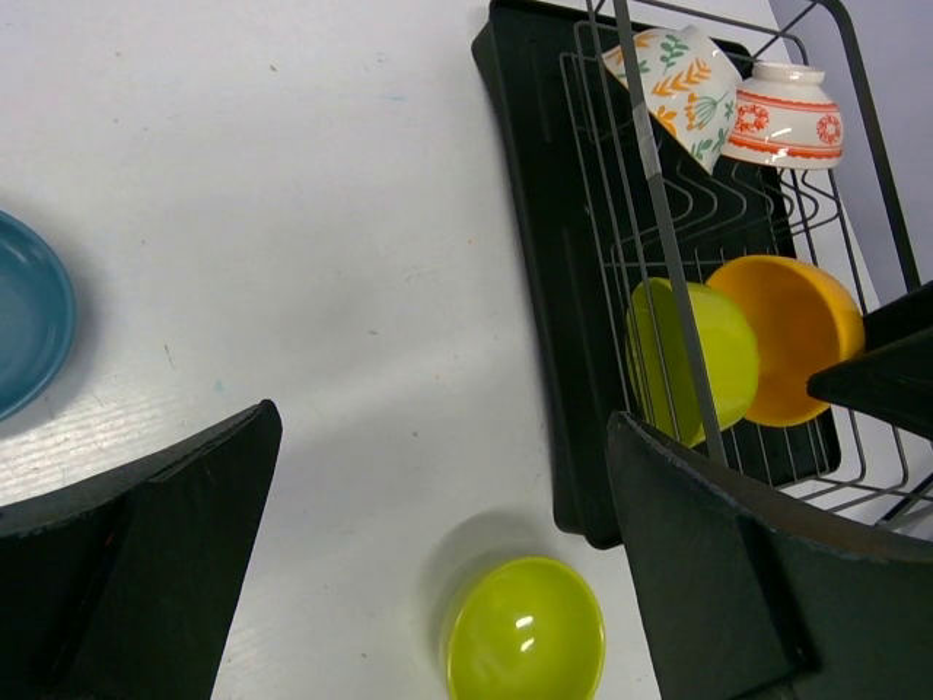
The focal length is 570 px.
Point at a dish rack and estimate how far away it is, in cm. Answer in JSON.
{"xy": [585, 248], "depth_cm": 44.6}
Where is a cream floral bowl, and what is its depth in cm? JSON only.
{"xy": [691, 80], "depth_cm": 35.8}
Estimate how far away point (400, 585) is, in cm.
37.3
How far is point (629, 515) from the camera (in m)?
0.128
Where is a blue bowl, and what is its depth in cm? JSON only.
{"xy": [37, 295], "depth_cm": 29.6}
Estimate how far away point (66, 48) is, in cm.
33.7
